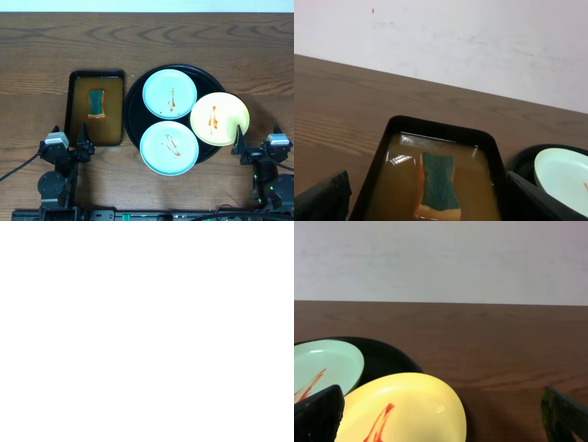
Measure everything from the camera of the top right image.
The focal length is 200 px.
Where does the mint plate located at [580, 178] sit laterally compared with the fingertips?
Right 273 mm

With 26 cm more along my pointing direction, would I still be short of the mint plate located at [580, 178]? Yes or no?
No

